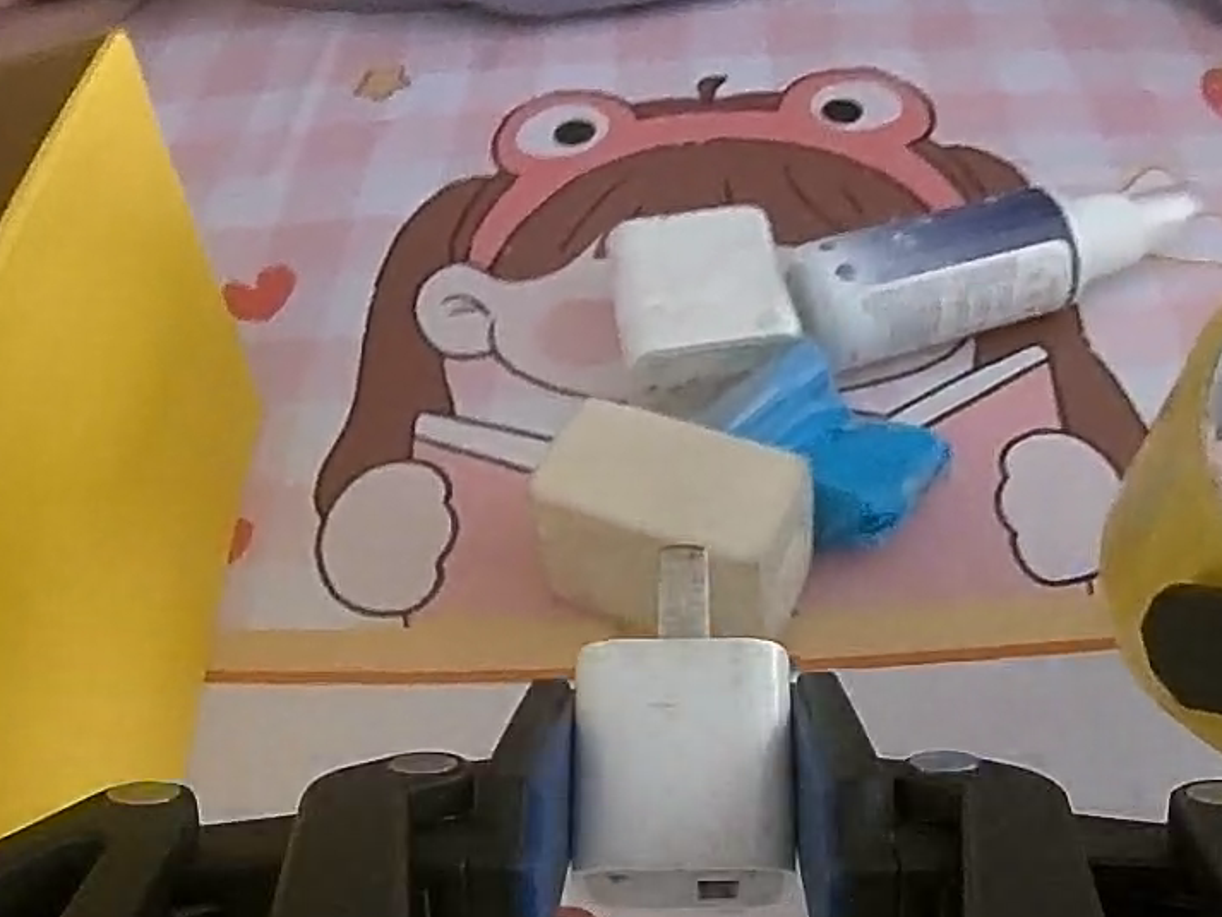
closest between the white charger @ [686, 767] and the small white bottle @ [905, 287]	The white charger
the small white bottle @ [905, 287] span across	3.2 centimeters
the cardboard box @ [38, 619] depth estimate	19.6 centimeters
